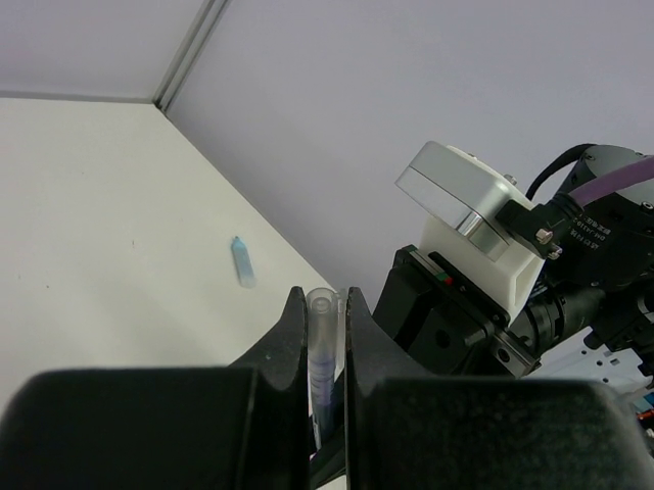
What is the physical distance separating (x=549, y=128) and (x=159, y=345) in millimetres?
638

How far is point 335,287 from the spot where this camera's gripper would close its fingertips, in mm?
696

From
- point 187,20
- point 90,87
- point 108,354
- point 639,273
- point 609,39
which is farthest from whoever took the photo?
point 187,20

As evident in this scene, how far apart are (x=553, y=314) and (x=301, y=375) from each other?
0.574ft

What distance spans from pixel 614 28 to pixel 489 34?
0.17 metres

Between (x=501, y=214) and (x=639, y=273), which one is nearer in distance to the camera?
(x=501, y=214)

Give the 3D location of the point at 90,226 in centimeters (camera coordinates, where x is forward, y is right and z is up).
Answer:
(49.5, -30.2, 2.6)

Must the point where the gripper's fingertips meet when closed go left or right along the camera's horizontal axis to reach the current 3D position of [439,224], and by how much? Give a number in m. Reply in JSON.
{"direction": "right", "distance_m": 0.051}

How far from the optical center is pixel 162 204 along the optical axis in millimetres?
612

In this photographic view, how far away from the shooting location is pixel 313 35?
0.71 metres

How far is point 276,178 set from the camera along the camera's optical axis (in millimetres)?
817

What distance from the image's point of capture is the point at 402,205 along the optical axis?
746mm

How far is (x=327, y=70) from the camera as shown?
0.72m

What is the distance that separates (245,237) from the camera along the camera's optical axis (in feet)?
2.27

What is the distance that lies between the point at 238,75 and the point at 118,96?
22.8 cm

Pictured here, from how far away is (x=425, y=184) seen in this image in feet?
0.50

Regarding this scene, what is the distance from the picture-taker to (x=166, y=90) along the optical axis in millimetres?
829

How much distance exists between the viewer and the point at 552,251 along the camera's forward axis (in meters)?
0.14

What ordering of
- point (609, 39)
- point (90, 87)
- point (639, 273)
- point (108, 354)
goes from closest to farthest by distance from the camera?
point (639, 273), point (108, 354), point (609, 39), point (90, 87)

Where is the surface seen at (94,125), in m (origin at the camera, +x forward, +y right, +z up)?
(0.633, -0.380, 0.194)

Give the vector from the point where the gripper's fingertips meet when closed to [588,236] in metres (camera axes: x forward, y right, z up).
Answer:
(0.040, 0.123, 0.024)

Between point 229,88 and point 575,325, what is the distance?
2.496ft

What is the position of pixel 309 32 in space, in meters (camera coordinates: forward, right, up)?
(0.712, -0.042, 0.384)

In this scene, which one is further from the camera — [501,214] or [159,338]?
[159,338]

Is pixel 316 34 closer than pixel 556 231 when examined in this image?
No

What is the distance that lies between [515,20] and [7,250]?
0.73 meters

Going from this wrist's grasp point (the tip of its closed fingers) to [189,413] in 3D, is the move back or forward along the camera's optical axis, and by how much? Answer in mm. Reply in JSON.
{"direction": "back", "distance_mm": 116}
